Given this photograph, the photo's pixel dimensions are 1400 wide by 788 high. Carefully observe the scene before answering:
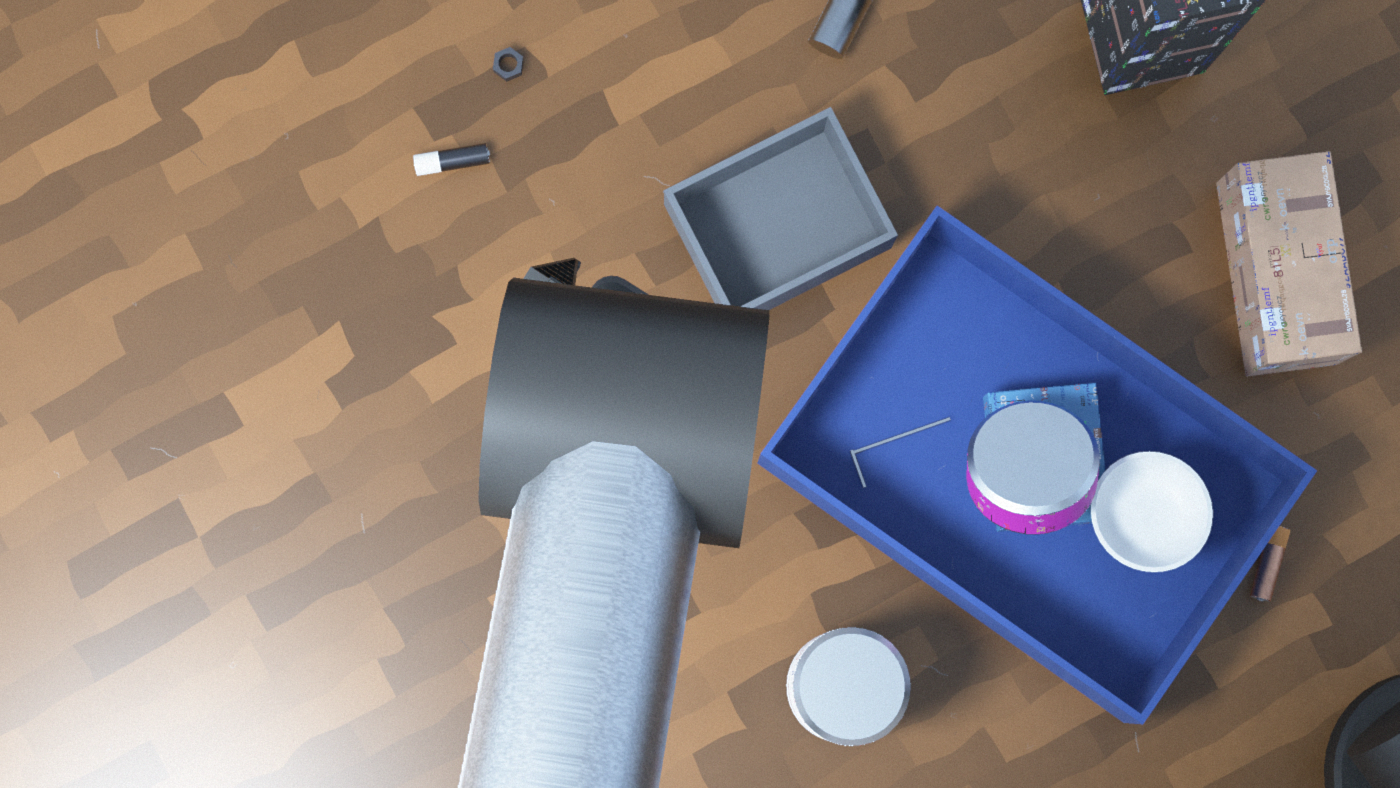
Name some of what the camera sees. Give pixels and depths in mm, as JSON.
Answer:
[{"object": "hex key", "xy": [889, 440], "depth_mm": 1795}, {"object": "bin", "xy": [780, 216], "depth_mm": 1814}]

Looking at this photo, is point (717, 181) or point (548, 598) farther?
point (717, 181)

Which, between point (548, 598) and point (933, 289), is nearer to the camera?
point (548, 598)

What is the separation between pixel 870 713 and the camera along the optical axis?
167.2 cm

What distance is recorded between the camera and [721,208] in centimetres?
181.5

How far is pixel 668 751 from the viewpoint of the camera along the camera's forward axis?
1.778 meters

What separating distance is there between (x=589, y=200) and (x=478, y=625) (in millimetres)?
298

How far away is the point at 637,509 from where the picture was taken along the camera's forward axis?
1.137 m

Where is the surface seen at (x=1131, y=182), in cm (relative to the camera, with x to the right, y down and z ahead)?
(29.5, -14.5, 182.2)

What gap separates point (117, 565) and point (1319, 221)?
0.830 meters

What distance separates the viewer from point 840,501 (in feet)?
5.885

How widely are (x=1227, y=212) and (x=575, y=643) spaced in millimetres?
833

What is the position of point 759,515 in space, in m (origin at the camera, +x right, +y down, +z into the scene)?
(0.040, 0.082, 1.795)

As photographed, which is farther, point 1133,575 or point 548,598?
point 1133,575

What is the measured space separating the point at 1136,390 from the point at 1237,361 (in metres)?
0.072

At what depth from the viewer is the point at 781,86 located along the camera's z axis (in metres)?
1.827

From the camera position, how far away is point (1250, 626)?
70.45 inches

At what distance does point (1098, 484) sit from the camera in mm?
1745
